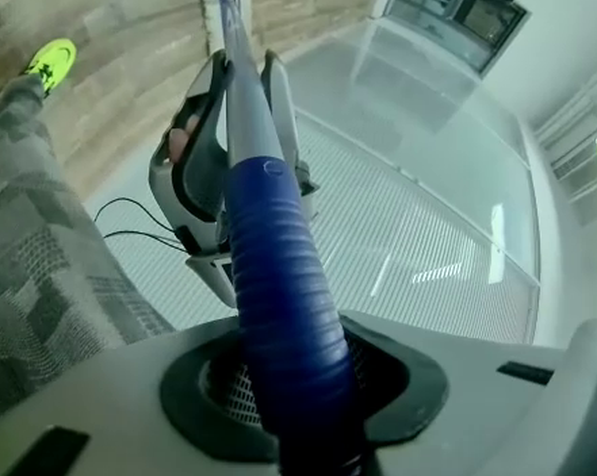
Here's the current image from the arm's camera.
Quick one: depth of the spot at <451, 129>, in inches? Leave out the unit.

48.2

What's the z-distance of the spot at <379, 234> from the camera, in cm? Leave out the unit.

87.5

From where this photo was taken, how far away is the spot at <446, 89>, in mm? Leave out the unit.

1444

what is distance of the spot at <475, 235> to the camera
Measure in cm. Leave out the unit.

95.8

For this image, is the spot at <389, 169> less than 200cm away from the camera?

yes

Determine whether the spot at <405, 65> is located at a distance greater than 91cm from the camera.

yes

